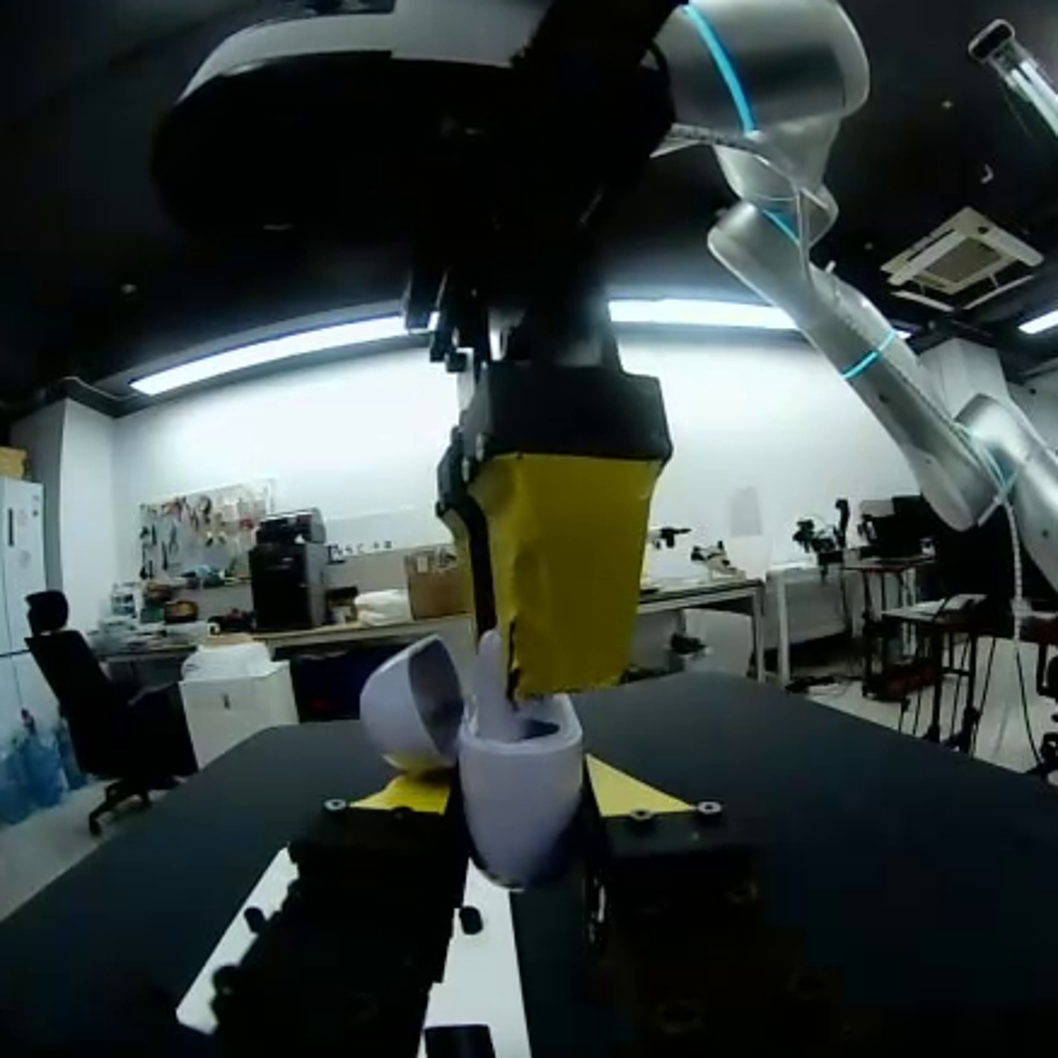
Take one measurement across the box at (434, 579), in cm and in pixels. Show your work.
Real size ~ 30.6 cm
Opposite edges: (430, 552), (440, 614)
Size in pixels = sqrt((440 - 430)**2 + (614 - 552)**2) = 63 px
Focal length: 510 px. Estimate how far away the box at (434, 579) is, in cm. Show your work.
Distance = focal length * real size / size in pixels = 510 * 30.6 / 63 = 247.7 cm
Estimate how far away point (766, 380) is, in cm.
323.3
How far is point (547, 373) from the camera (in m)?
0.07
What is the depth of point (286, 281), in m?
2.59
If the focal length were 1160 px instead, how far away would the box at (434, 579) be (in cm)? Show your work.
Distance = focal length * real size / size in pixels = 1160 * 30.6 / 63 = 563.4 cm
